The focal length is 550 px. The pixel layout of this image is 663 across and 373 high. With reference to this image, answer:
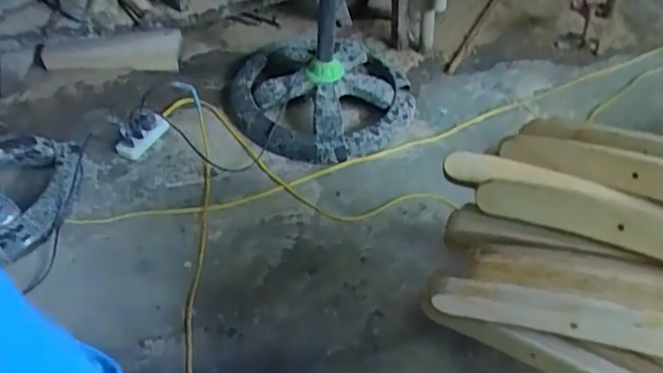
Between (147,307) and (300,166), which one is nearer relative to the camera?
(147,307)

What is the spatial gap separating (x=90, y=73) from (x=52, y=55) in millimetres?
93

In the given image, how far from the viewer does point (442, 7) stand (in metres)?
1.79

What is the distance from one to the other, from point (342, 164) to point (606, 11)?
1.29 meters

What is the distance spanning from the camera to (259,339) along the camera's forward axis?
3.323 feet

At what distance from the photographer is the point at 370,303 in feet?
3.65

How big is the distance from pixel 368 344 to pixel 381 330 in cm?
4.7

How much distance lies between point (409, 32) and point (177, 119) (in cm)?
83.9

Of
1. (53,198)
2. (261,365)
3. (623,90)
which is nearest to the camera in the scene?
(261,365)

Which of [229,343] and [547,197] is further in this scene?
[229,343]

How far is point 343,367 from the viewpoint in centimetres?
98.8

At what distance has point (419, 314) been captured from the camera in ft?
3.56

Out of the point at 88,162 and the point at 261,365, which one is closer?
the point at 261,365

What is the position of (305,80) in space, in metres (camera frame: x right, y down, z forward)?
(-0.072, -0.296, 1.531)

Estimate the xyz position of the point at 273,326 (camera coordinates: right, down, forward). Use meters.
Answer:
(-0.110, 0.265, 1.035)

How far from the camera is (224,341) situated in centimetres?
101.7

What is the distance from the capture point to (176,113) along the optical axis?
1.52 metres

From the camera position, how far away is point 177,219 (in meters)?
1.18

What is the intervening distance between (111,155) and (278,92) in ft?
1.50

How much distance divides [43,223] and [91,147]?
0.23 m

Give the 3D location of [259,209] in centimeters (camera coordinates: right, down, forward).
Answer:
(-16.3, 5.2, 123.5)

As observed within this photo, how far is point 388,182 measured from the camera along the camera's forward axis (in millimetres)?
1435

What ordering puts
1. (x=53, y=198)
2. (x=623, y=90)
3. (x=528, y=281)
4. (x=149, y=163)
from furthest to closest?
(x=623, y=90) → (x=149, y=163) → (x=53, y=198) → (x=528, y=281)
